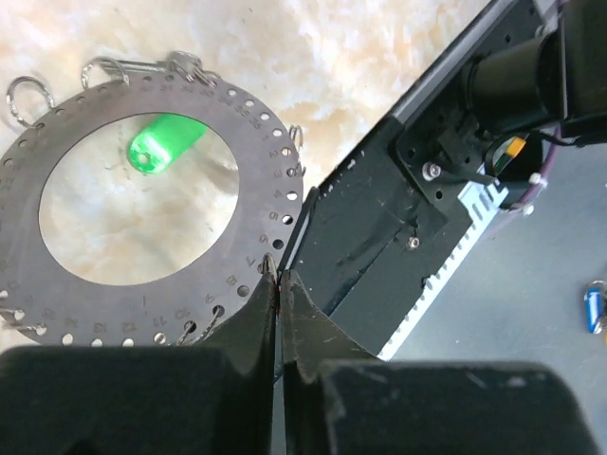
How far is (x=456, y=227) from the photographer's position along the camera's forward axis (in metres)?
0.328

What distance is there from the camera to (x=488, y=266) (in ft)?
1.157

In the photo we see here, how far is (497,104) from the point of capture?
29.1 cm

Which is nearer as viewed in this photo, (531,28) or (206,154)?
(206,154)

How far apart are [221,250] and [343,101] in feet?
0.533

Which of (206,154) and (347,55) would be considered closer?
(206,154)

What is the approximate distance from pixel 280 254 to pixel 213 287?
28mm

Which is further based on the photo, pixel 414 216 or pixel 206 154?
pixel 414 216

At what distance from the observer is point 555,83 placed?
26.5 centimetres

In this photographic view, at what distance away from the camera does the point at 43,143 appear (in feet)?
0.569

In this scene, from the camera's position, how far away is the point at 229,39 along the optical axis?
0.772 feet

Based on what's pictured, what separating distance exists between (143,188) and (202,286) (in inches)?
3.67

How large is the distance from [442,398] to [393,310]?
10.91 inches

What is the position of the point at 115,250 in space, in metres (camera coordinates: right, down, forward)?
(-0.100, 0.012, 0.212)

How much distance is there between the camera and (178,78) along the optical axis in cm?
19.1

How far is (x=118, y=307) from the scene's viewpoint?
0.145 m

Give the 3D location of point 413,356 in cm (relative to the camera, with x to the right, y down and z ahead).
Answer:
(8.3, 9.8, 31.5)

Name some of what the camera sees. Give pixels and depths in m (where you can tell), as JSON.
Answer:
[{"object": "keyring", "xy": [251, 171]}, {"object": "green tag", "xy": [161, 143], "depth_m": 0.204}]
